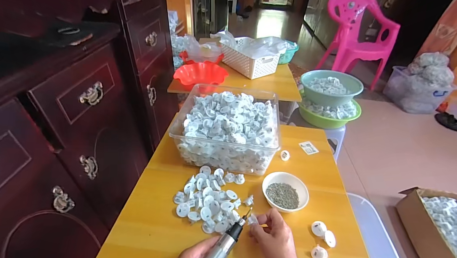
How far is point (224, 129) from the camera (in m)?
0.647
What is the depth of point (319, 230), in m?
0.508
